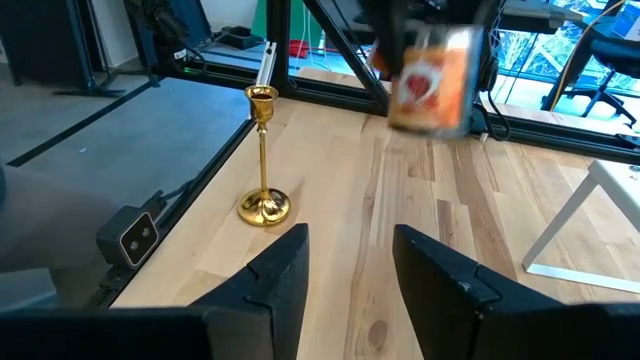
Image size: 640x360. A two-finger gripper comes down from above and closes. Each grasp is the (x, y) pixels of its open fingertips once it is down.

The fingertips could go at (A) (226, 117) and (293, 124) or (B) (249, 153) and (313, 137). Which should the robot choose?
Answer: A

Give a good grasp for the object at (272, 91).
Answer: [[234, 119], [287, 119]]

